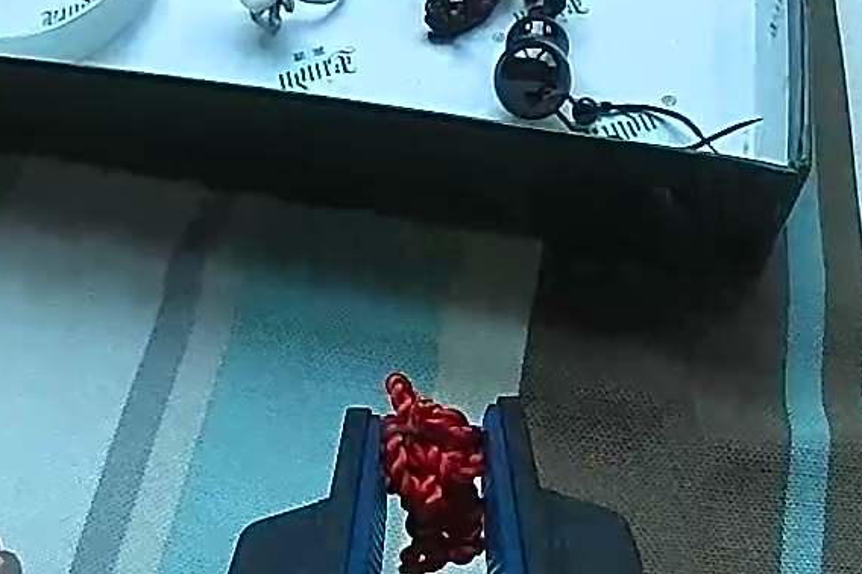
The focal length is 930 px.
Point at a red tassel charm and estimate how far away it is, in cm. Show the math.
Location: (427, 439)
Endpoints: (434, 401), (434, 571)
Apparent span = 571 − 401 = 170 px
Real span ≈ 2.3 cm
Depth = focal length × real span / apparent span = 930 × 2.3 / 170 = 12.6 cm
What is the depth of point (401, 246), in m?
0.19
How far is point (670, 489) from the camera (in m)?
0.16
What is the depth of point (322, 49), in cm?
22.9
